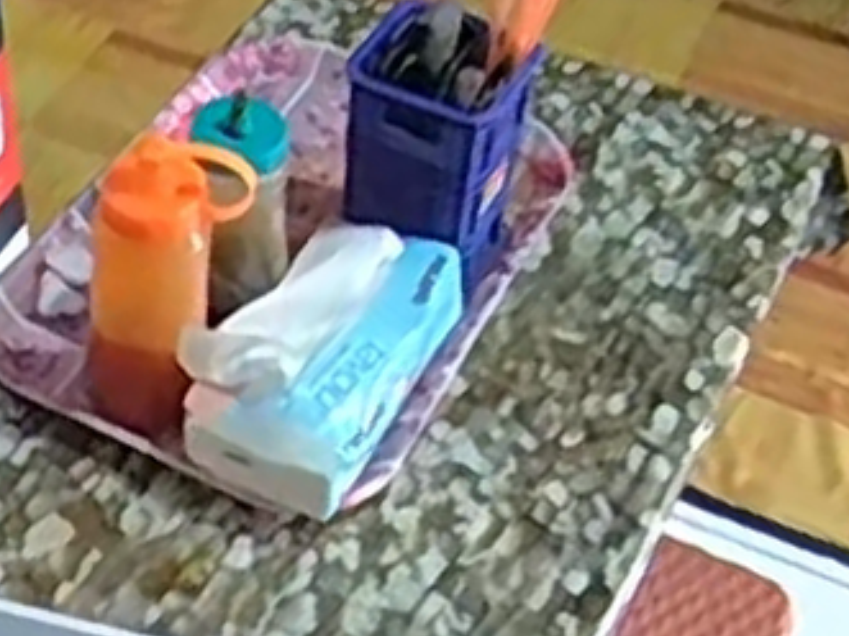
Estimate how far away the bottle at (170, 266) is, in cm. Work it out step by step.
Endpoints: (197, 143), (103, 415)
Real size: about 16.9 cm
Apparent size = sqrt((197 - 103)^2 + (415 - 143)^2) = 288 px
Focal length: about 1620 px
Depth = focal length * real size / apparent size = 1620 * 16.9 / 288 = 95.1 cm
